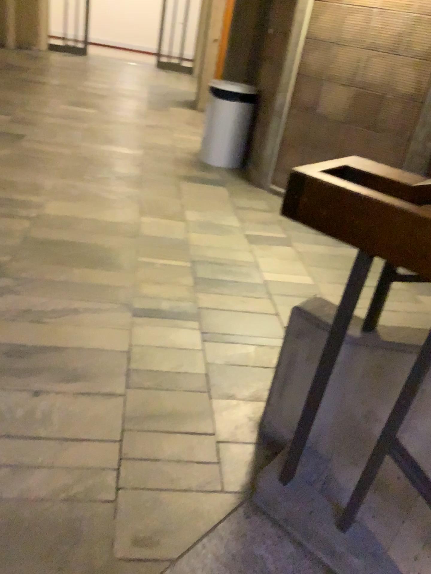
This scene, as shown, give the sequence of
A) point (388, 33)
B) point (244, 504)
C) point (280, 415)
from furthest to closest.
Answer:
point (388, 33)
point (280, 415)
point (244, 504)

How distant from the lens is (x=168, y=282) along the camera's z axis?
2455 mm

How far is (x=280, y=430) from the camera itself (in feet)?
5.06

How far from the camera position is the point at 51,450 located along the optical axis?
1.42 metres

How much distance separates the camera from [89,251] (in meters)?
2.61

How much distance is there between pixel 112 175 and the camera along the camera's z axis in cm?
383

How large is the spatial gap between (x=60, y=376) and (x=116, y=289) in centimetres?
68

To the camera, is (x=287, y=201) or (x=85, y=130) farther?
(x=85, y=130)

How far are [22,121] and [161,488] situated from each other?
4.50 metres

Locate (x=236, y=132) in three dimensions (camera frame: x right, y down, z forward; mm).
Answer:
(196, -1388, 4488)

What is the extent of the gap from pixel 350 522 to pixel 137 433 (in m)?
0.68

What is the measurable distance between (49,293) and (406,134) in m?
2.58

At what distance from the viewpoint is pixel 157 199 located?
3.53m

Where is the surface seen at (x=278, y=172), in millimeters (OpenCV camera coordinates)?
(535, -909, 4039)

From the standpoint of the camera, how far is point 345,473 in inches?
55.6

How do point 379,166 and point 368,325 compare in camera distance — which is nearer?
point 379,166

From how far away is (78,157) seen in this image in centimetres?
409

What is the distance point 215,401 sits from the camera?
5.72 feet

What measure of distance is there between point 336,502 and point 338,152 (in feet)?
9.48

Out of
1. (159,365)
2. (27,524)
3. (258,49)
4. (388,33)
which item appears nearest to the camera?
(27,524)

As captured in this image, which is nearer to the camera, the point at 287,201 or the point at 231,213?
the point at 287,201

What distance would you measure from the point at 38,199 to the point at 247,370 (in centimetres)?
197

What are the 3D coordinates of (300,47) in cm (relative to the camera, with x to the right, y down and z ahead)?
(65, -176, 362)
